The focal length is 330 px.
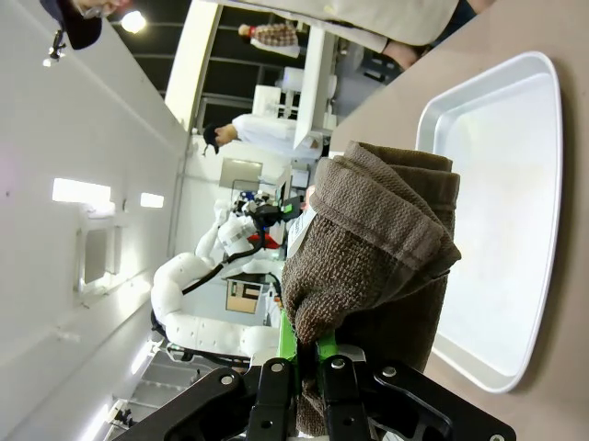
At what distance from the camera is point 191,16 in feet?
19.045

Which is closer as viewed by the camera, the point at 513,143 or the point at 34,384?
the point at 513,143

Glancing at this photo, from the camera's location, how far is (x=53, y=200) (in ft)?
6.904

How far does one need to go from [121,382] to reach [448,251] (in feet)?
15.176

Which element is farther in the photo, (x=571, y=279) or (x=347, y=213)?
(x=571, y=279)

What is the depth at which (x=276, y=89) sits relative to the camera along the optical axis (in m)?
5.159

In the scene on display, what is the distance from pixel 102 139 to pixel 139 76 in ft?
3.479

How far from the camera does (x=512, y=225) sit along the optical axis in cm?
31.5

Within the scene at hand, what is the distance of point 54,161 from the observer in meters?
2.044

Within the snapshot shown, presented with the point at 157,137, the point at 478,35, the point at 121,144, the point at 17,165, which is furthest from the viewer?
the point at 157,137

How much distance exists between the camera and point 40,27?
4.688 feet

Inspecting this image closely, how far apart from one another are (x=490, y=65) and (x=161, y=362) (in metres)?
5.632

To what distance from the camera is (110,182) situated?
10.365ft

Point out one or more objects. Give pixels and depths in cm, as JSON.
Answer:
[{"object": "cloth", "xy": [377, 249], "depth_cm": 11.5}, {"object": "tray", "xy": [543, 184], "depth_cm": 27.1}]

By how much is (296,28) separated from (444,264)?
6.100 meters

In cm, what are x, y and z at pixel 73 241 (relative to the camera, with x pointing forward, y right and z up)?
(247.5, -192.8, -12.6)

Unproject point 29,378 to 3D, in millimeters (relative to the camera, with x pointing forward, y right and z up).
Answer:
(1699, -1936, -1114)

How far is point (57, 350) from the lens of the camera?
84.83 inches
